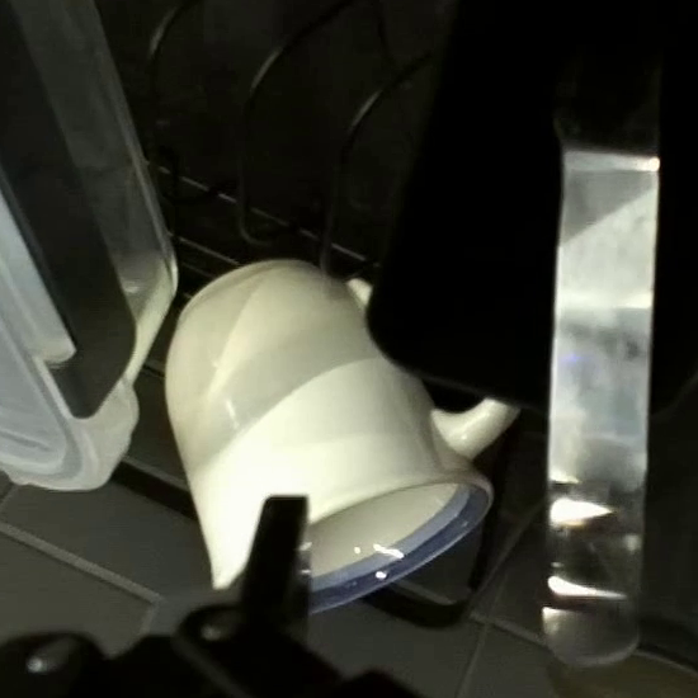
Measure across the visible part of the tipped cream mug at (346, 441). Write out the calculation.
Actual size ≈ 11.4 cm
Edges: (297, 260), (385, 586)
Apparent size = √((385 - 297)² + (586 - 260)²) = 338 px
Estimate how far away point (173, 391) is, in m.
0.295
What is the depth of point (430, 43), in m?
0.257
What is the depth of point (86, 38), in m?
0.211
